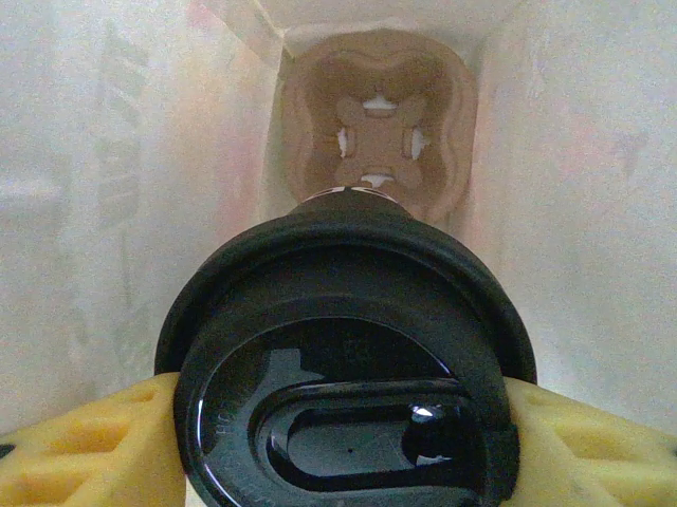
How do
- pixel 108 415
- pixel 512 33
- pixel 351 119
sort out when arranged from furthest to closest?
pixel 351 119
pixel 512 33
pixel 108 415

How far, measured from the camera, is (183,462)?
0.084m

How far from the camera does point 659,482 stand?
0.058 metres

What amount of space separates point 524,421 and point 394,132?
0.222 metres

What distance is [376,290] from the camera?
0.073 m

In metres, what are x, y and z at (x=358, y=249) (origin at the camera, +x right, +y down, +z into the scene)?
(0.004, -0.001, 0.082)

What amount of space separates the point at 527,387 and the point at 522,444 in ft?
0.051

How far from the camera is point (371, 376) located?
0.077m

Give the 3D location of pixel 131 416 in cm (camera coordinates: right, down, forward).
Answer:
(-3.6, 2.9, 7.3)

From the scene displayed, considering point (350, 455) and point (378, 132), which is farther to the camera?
point (378, 132)

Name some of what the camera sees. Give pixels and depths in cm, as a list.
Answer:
- brown cardboard cup carrier [376,127]: 26.8 cm

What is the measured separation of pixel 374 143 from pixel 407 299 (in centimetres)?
21.3

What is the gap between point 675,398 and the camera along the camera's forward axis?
10.3cm

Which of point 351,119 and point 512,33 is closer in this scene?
point 512,33

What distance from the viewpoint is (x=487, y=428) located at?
0.246ft

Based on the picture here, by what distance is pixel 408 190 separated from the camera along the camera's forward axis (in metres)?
0.273

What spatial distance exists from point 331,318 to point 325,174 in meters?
0.210

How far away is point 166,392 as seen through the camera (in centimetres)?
8.3
